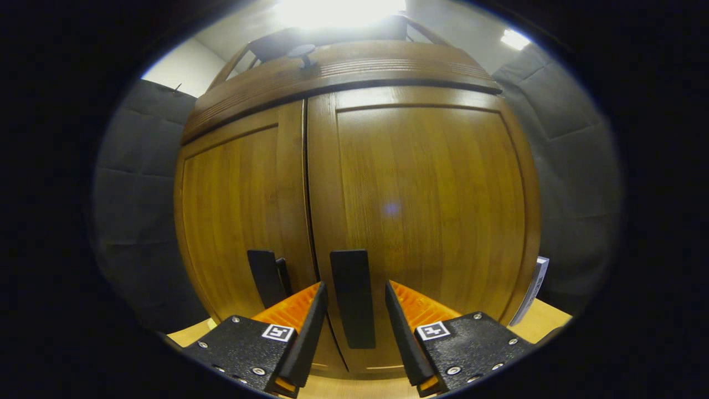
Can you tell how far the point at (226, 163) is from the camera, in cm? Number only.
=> 18.7
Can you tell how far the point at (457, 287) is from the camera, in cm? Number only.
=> 15.4
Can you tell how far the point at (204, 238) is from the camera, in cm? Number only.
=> 19.2
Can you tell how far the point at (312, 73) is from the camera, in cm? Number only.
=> 17.1
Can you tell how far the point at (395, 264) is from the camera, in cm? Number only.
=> 16.1
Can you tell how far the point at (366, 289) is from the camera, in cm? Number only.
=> 13.3
